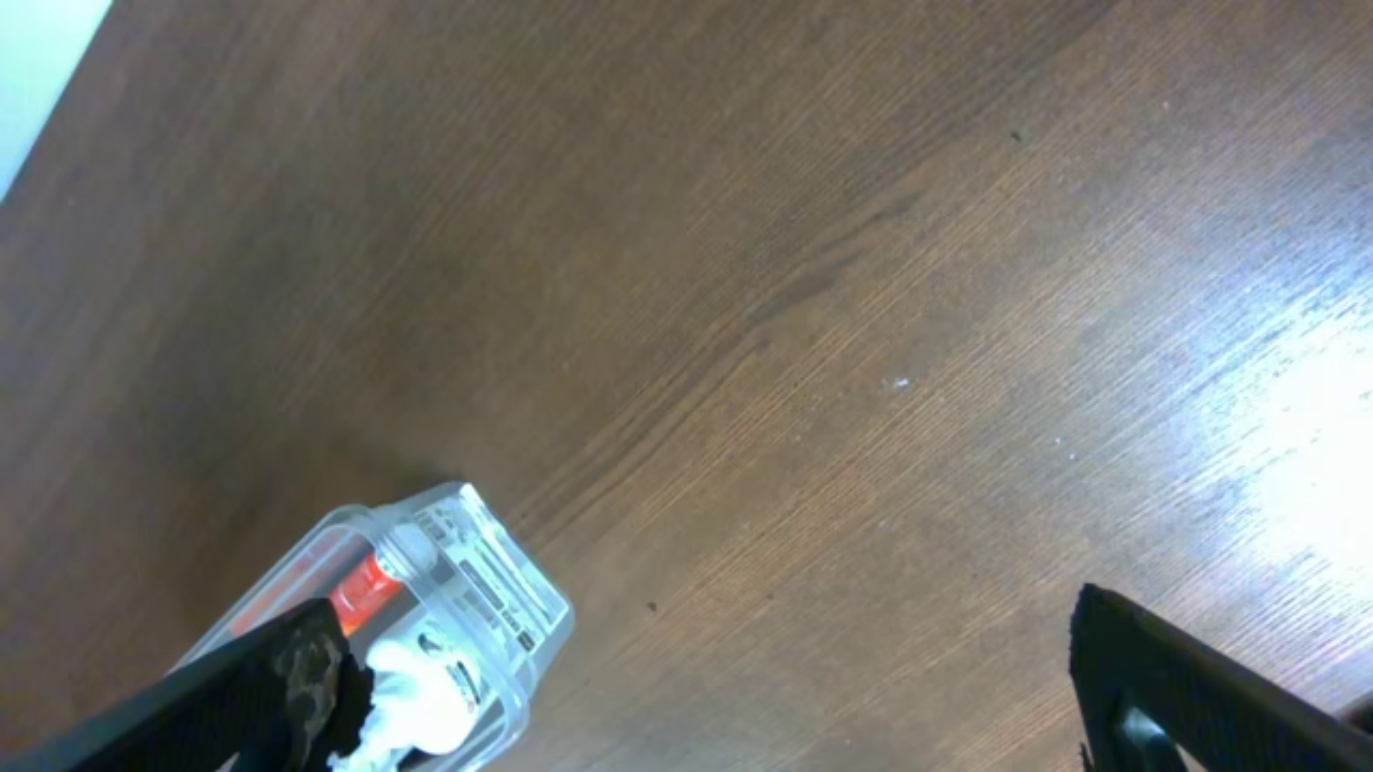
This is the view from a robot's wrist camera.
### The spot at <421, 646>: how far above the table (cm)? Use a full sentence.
Measured up from the table, the spot at <421, 646> is at 10.4 centimeters.

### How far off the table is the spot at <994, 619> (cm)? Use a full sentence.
Relative to the table, the height of the spot at <994, 619> is 0.0 centimeters.

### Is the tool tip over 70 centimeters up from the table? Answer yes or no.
no

